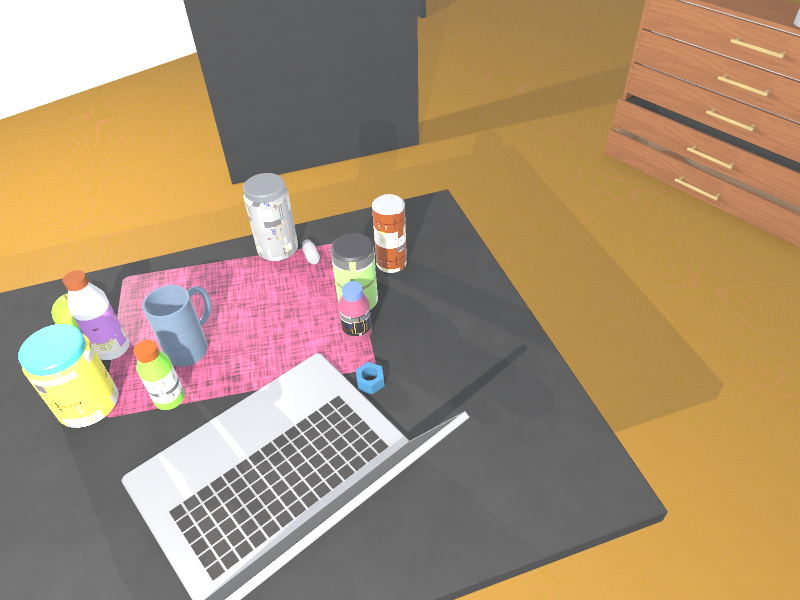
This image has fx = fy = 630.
From this vantage point, how far off is the can located at 389,232? Reply in plain English.

40.2 inches from the camera.

Depth to the laptop located at 269,478, please. Reply in plain English.

Its depth is about 31.8 inches.

The bottle located at 95,316 is how far from the camera? Reply in plain English.

It's 35.8 inches away.

How far back from the lens is pixel 127,353? Reply in plain English.

Somewhere near 38.6 inches.

In this image, which is closer: the jar located at 68,375 or pixel 668,174? Reply in plain English.

The jar located at 68,375 is the nearer one.

What depth does the camera see pixel 705,433 at? Reply in plain English.

Depth: 62.8 inches.

farther from camera: pixel 390,267 or pixel 61,345? Reply in plain English.

Pixel 390,267 is deeper.

Along the viewing direction, how far away is pixel 3,354? Reply in plain English.

That's 38.9 inches.

